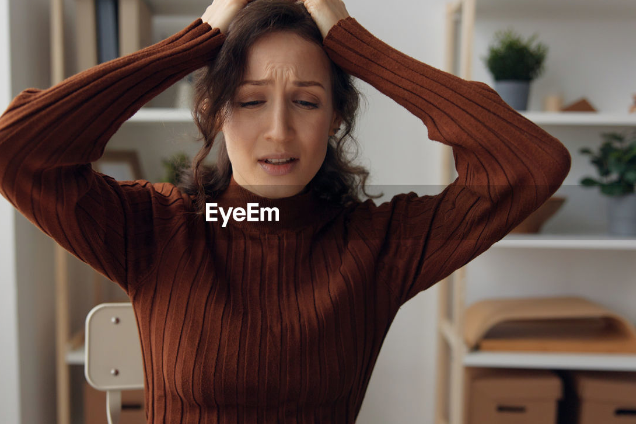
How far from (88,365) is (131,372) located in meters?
0.08

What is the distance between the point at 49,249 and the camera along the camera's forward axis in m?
1.70

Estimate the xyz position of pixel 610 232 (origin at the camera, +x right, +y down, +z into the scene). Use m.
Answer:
(0.87, 0.06, 1.69)

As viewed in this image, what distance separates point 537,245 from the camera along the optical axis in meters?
1.59

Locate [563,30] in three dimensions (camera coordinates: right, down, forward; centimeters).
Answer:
(80, -59, 184)

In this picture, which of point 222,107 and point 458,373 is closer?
point 222,107

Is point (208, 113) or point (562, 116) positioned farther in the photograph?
point (562, 116)

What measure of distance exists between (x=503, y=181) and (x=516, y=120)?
0.08 m

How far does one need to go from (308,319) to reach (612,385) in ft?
4.10

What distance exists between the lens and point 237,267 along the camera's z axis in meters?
0.80

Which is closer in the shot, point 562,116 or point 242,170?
point 242,170

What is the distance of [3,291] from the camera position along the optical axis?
1510 mm

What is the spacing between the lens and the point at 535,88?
1.86 meters

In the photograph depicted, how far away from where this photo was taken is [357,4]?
6.14 feet

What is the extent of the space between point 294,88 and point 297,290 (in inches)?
11.1

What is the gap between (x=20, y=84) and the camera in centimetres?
153

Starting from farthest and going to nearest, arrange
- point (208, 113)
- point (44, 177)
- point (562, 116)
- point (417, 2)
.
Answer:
1. point (417, 2)
2. point (562, 116)
3. point (208, 113)
4. point (44, 177)

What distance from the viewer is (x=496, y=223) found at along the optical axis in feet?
2.51

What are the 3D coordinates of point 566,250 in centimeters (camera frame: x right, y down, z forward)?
(84, 13, 192)

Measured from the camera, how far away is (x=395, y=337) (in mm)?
1976

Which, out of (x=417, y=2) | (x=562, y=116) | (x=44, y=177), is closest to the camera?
(x=44, y=177)

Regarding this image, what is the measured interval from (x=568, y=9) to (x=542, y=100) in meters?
0.30

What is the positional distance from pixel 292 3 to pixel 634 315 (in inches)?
68.3
